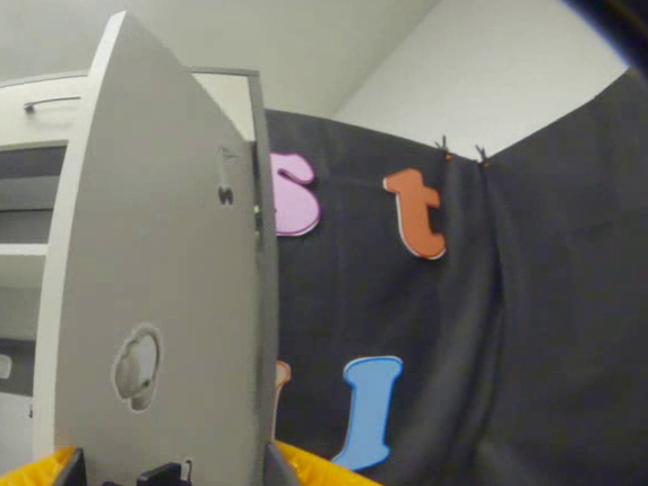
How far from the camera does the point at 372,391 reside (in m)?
0.75

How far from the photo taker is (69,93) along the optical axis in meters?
0.38

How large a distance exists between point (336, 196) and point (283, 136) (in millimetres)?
229

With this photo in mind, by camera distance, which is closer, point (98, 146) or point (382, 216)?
point (98, 146)

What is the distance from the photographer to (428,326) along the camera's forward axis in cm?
83.2

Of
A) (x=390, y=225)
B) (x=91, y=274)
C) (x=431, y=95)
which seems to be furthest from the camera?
(x=431, y=95)

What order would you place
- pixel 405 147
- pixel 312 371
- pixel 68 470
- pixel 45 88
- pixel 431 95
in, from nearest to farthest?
1. pixel 68 470
2. pixel 45 88
3. pixel 312 371
4. pixel 405 147
5. pixel 431 95

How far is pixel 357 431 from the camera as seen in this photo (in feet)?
2.39

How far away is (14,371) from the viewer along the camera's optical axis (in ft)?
1.42

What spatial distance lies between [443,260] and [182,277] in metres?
0.78

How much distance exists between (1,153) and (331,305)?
0.68 metres

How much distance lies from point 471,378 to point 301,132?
0.81 meters

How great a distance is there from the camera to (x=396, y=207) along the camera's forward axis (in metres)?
0.90

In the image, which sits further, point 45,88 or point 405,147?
point 405,147

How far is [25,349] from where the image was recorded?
0.46 metres

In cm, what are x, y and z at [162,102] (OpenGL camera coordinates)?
(-10.6, 12.3, -23.3)

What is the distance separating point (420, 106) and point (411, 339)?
3.798 ft

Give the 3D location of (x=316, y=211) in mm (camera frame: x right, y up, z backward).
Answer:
(-15, 79, -830)

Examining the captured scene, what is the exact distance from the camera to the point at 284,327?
72.9cm

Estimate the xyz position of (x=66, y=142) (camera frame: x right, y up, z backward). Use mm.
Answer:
(-295, 157, -350)

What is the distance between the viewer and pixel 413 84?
5.090ft

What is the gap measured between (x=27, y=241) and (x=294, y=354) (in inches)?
23.81

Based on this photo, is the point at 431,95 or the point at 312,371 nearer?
the point at 312,371
